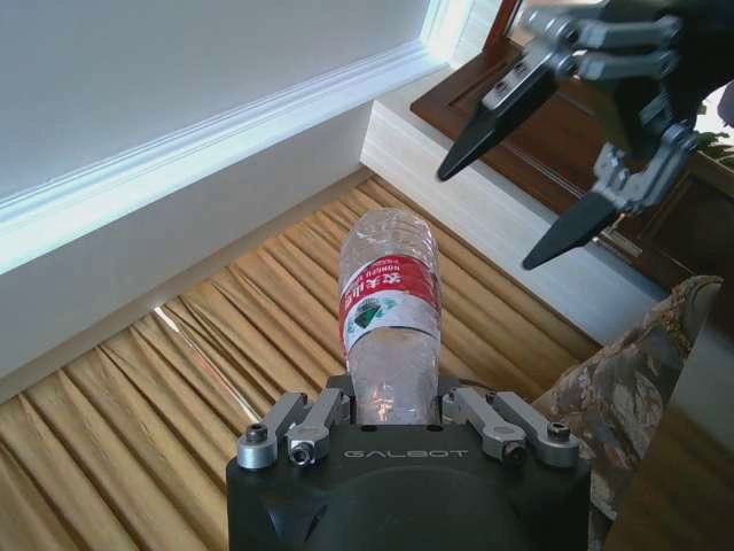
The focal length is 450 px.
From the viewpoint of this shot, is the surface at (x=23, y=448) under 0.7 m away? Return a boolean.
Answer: False
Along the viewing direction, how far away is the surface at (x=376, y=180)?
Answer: 3.22 m.
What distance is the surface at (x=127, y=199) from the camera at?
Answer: 1.68 m.
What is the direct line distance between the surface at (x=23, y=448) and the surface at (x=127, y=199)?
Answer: 1.15 m.
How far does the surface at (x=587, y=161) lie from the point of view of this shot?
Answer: 2.14 m.
